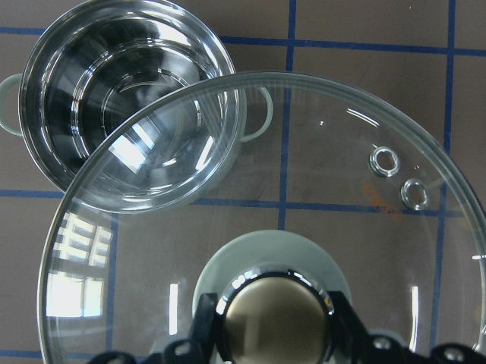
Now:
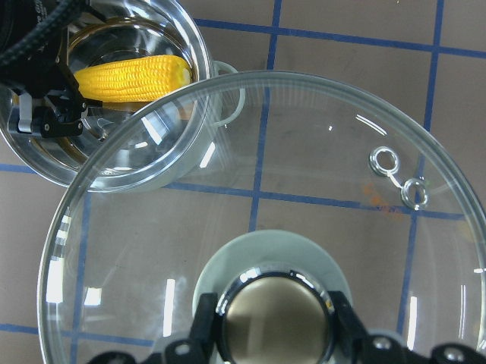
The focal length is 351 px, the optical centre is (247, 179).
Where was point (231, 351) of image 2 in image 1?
moved
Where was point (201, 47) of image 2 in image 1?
[227, 64]
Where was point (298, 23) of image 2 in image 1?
[314, 34]
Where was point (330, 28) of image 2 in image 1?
[345, 37]
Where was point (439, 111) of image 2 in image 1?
[458, 112]
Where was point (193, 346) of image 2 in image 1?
on the gripper
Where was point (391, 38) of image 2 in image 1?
[406, 43]
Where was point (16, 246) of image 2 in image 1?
hidden
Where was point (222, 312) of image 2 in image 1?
moved
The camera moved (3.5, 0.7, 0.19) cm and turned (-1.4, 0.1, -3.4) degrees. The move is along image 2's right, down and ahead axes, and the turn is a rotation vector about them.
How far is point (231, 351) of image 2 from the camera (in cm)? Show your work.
In image 1: it moved, so can't triangulate
Estimated depth ≈ 12.8 cm
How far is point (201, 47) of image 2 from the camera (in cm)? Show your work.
In image 1: (227, 64)
Lens distortion: small
Without the rotation = (227, 64) rotated by (1.4, -0.1, 3.4) degrees = (233, 53)
Parallax in x = 233 - 201 = 32 px
Pixels from centre = 233 - 247 = -14 px
Depth = (focal length · move right - pixels from centre · move ahead) / parallax = (351 · 3.5 - (-14) · 0.19) / 32 = (1228.5 - (-2.66)) / 32 = 1231.16 / 32 = 38.5 cm
